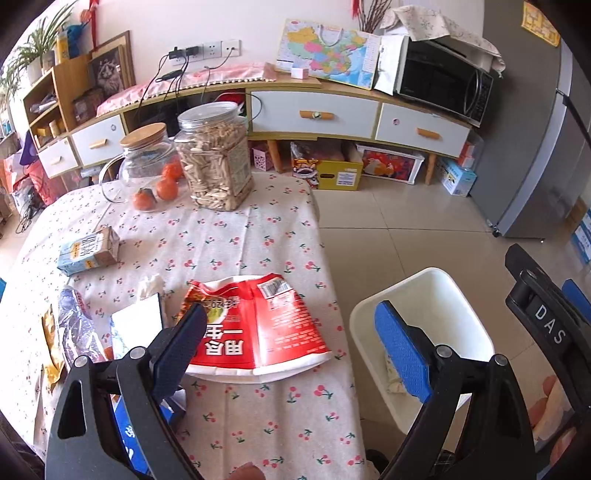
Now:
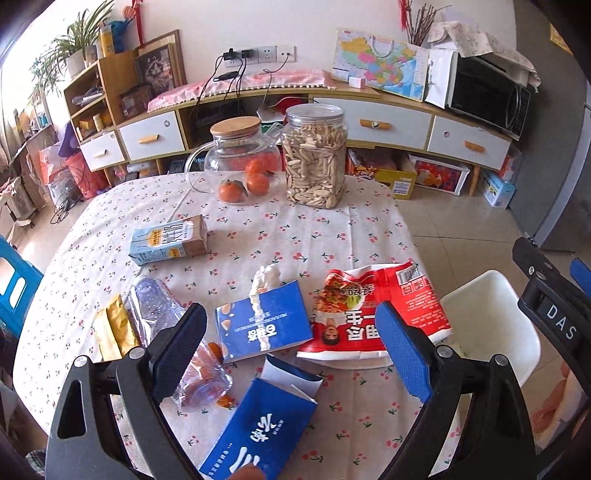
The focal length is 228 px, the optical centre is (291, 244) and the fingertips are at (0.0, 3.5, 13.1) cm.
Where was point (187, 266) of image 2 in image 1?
[101, 275]
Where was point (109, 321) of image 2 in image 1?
[43, 328]
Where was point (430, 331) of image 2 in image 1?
[296, 355]
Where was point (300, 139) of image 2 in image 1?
[191, 143]
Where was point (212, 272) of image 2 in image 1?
[118, 281]
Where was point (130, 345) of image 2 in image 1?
[55, 348]
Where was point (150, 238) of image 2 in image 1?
[72, 251]
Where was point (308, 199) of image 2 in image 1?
[209, 202]
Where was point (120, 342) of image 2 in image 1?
[50, 346]
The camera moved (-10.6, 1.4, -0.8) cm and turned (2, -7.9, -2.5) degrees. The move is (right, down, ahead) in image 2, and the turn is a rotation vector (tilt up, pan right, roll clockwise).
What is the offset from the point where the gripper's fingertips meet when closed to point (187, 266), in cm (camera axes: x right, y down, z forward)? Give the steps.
Match in image 1: (101, 275)
Lens distortion: too large to triangulate
Estimated depth ≈ 29.8 cm
Right of the camera ≈ -14.7 cm
Down from the camera ≈ 3.1 cm
From the fingertips = (right, down, depth) − fingertips = (-14.7, 3.1, 29.8) − (0.0, 3.5, 13.1) = (-14.7, -0.4, 16.7) cm
Is that point where the fingertips would close? no
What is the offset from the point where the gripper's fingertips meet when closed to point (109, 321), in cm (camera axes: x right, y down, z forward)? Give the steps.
Match in image 1: (43, 328)
Lens distortion: too large to triangulate
Estimated depth ≈ 20.2 cm
Right of the camera ≈ -22.4 cm
Down from the camera ≈ 9.6 cm
From the fingertips = (right, down, depth) − fingertips = (-22.4, 9.6, 20.2) − (0.0, 3.5, 13.1) = (-22.4, 6.1, 7.1) cm
Is that point where the fingertips would close? no
